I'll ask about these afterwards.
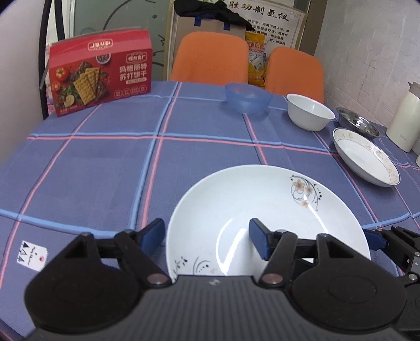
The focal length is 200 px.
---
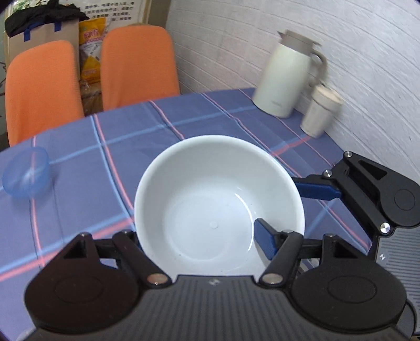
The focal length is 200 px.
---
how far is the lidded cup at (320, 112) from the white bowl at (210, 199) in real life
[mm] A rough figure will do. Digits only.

462

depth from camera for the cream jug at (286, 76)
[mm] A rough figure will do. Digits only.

465

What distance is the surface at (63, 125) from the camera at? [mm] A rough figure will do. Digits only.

333

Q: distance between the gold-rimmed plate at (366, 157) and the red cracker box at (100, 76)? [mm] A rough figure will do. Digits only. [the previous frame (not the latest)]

594

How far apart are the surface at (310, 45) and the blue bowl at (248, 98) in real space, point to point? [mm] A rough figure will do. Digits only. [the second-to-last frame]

1335

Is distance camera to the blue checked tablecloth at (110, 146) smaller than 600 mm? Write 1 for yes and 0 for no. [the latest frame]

1

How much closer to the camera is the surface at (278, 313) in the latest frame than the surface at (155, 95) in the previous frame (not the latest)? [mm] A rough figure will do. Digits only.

356

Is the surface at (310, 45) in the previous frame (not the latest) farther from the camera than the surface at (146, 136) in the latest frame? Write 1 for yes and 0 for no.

1

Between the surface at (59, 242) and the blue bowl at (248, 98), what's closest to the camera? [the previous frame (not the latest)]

surface at (59, 242)

